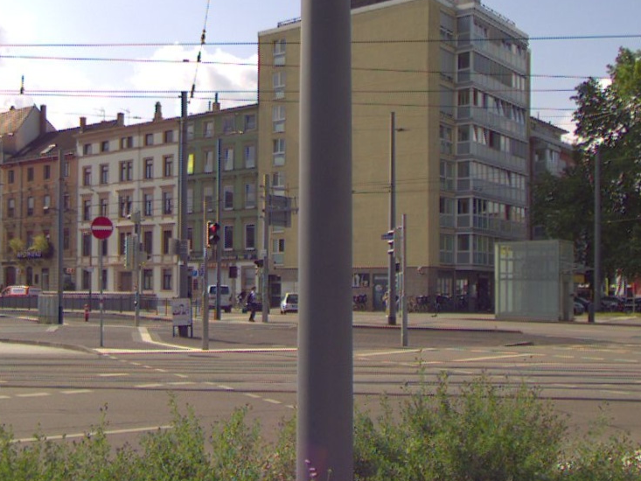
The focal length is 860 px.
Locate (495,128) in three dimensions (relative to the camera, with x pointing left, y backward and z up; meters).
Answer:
(-13.77, -73.80, 8.69)

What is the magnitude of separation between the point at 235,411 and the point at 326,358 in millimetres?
7840

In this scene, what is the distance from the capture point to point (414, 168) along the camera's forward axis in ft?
219

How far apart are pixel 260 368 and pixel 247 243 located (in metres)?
59.8

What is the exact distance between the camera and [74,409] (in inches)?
391

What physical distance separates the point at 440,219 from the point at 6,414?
59969 millimetres

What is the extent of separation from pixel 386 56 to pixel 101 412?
21.7ft

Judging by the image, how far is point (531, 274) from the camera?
50059 mm

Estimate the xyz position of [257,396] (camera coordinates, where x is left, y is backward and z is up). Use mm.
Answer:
(883, -11903, -2076)

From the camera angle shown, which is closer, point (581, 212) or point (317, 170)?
point (581, 212)

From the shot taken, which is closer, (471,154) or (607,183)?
(607,183)

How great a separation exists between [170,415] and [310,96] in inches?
2520

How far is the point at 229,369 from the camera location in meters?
15.1

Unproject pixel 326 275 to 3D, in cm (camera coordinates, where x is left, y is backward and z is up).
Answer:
(-29, -7043, -279)

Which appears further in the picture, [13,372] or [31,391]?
[13,372]

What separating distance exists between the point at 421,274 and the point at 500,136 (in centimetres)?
1546

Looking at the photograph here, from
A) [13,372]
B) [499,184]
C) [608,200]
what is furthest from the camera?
[499,184]

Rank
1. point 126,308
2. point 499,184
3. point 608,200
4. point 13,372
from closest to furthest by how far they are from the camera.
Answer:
point 13,372 → point 126,308 → point 608,200 → point 499,184

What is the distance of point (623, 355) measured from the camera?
814 inches

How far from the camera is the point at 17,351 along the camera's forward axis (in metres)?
18.0

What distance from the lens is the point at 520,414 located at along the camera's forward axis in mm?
6992

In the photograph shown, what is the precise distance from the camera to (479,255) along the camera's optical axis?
70.7m

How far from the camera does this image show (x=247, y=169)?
7525 cm
